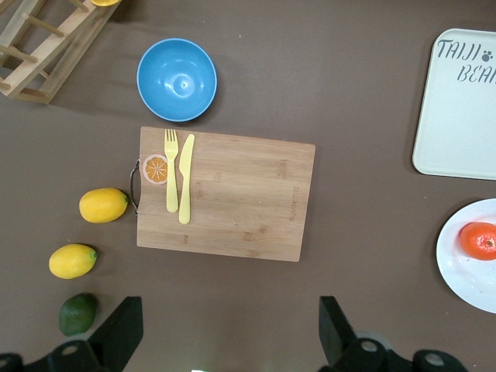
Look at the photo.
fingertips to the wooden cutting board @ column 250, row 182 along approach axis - 42cm
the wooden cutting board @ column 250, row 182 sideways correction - 1cm right
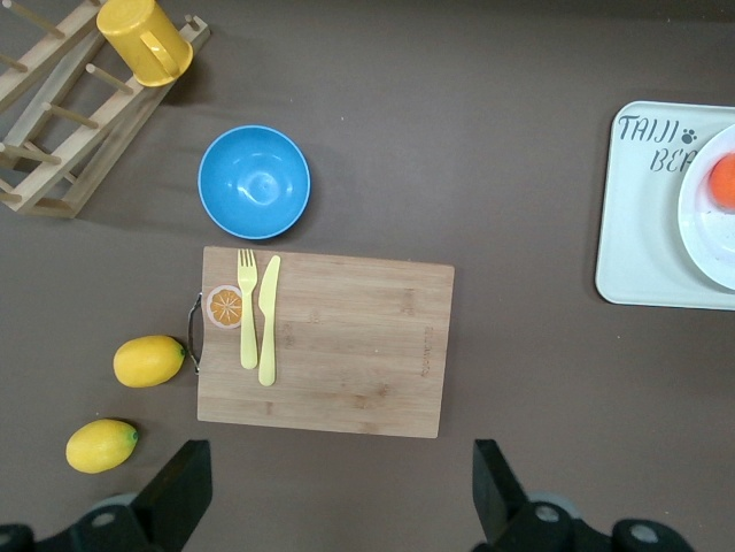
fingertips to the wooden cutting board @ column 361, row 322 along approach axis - 43cm
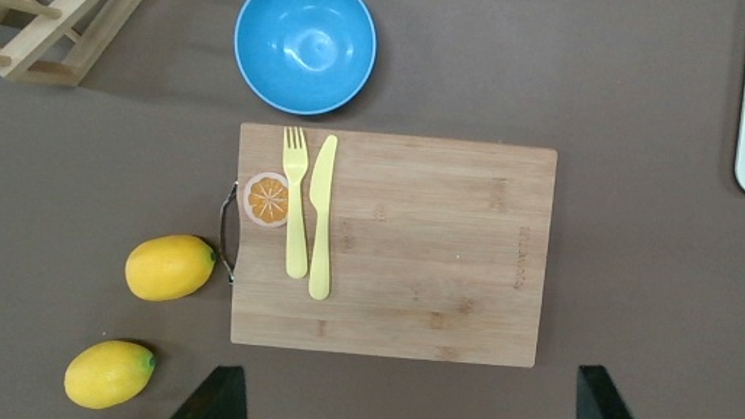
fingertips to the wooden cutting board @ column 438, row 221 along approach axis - 43cm
